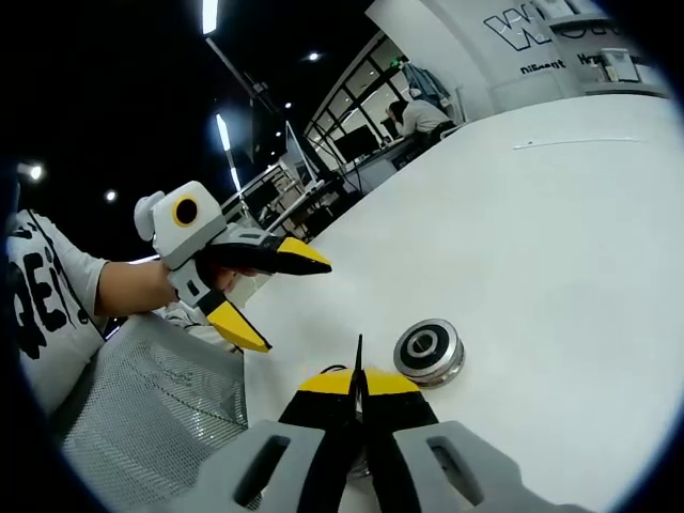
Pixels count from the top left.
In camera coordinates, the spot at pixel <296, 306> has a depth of 13.0 inches.
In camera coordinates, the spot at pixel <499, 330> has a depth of 4.4 inches.
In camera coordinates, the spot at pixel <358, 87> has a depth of 121.7 inches.
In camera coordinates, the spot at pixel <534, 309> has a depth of 4.1 inches.
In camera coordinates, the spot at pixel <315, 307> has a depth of 11.3 inches.
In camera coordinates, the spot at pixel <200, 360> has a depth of 9.5 inches.
